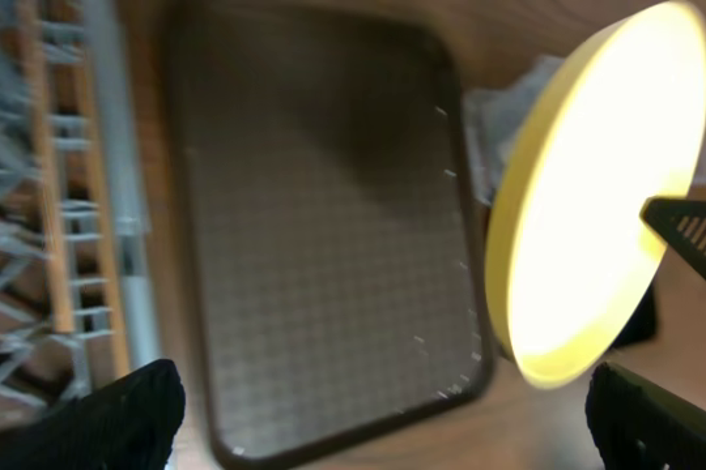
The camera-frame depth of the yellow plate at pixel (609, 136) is 221 millimetres.
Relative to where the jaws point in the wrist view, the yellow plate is 21 millimetres up.
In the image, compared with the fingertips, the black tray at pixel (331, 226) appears higher.
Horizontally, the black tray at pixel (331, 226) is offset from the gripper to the left.
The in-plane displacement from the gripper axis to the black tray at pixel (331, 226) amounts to 44 millimetres left and 93 millimetres down.
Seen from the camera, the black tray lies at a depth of 392 millimetres.
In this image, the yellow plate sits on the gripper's right.
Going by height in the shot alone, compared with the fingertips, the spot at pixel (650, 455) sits lower.
